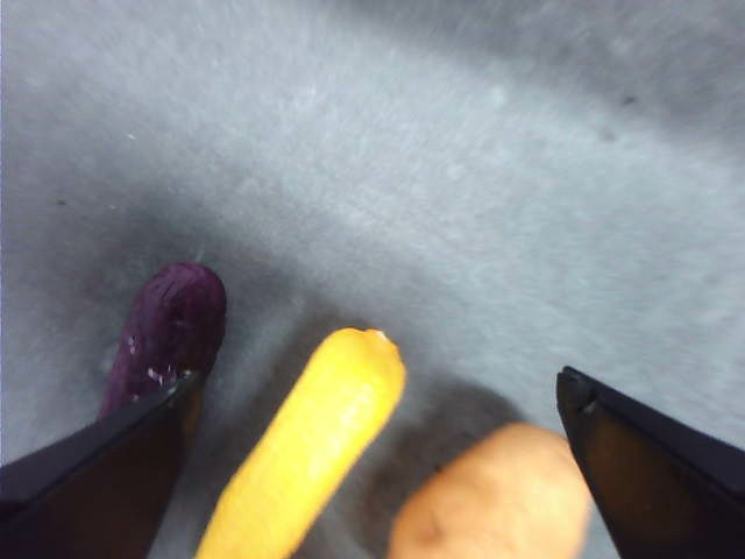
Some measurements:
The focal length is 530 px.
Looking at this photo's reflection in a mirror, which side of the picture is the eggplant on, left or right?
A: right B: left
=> A: right
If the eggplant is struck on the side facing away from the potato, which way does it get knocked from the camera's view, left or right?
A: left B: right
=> B: right
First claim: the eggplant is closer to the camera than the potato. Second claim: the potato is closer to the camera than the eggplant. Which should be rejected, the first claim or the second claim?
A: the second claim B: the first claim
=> B: the first claim
